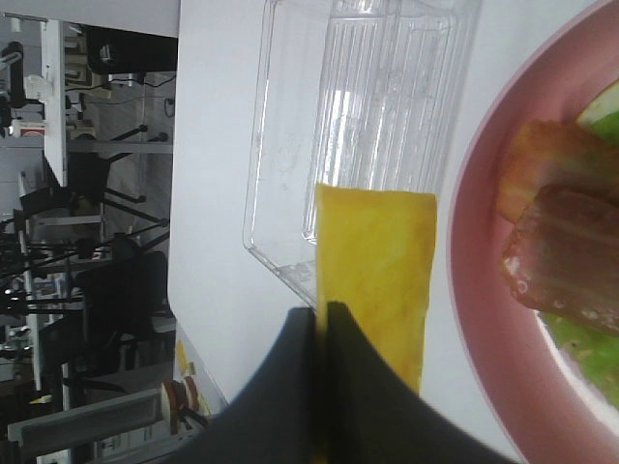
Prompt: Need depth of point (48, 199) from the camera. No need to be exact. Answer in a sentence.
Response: The camera is separated from point (48, 199) by 3.0m.

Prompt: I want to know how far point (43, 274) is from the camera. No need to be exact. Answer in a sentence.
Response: The depth of point (43, 274) is 4.2m.

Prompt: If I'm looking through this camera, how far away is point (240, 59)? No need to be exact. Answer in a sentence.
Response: From the viewpoint of this photo, point (240, 59) is 0.5m away.

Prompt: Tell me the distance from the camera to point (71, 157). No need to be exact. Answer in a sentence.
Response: The distance between the camera and point (71, 157) comes out to 2.7m.

